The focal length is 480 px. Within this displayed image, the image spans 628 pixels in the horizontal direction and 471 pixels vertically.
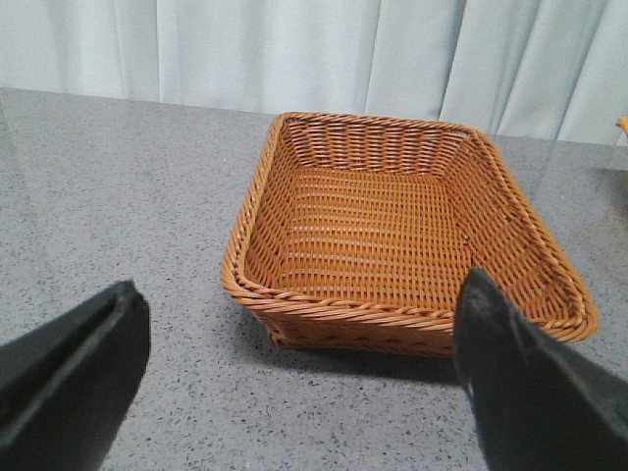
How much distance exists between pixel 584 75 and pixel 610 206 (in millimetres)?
237

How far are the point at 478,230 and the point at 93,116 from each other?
1.769 feet

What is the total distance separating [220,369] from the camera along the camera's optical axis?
32.1 centimetres

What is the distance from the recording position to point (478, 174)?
19.60 inches

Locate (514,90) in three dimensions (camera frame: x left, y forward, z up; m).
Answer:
(-0.295, 0.715, 0.181)

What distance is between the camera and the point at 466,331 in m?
0.100

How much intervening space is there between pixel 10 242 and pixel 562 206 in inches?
22.53

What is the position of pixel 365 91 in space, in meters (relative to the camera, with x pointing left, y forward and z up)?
(-0.076, 0.726, 0.184)

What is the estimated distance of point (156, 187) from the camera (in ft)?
1.715

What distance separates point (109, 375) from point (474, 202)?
44.0cm

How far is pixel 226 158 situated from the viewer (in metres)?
0.599

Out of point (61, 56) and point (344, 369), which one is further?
point (61, 56)

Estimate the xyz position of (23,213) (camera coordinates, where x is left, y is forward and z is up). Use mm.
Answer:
(277, 461, 0)

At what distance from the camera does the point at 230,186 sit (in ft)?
1.764

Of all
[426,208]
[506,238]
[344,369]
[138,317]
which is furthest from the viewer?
[426,208]

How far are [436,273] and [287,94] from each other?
0.427 meters

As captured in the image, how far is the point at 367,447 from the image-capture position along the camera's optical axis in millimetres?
282

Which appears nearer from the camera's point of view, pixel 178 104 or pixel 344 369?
pixel 344 369

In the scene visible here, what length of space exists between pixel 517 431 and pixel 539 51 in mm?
714

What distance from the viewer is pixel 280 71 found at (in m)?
0.721

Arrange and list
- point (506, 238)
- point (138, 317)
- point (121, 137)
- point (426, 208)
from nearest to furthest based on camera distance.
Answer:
point (138, 317) < point (506, 238) < point (426, 208) < point (121, 137)

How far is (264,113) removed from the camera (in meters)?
0.753
